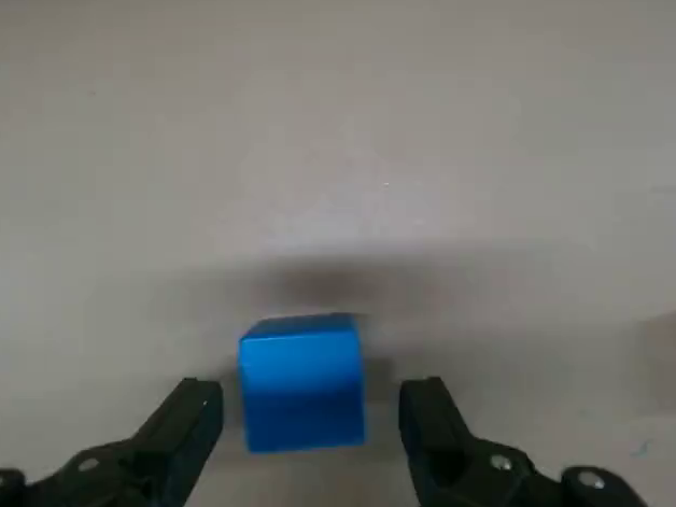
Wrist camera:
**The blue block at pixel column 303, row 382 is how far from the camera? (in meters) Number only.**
0.167

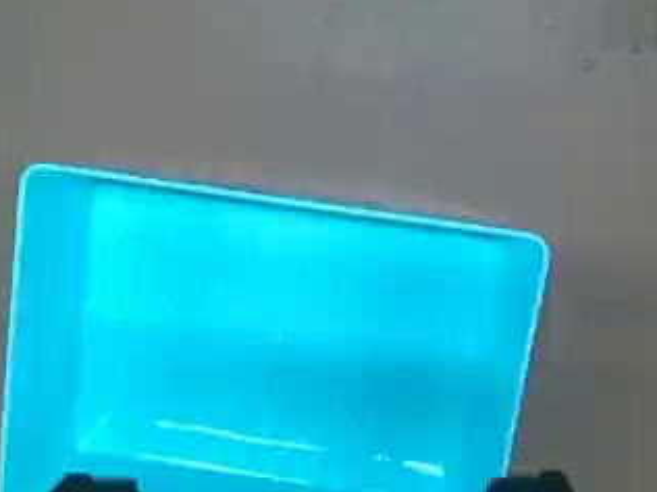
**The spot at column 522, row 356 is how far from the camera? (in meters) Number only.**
0.489

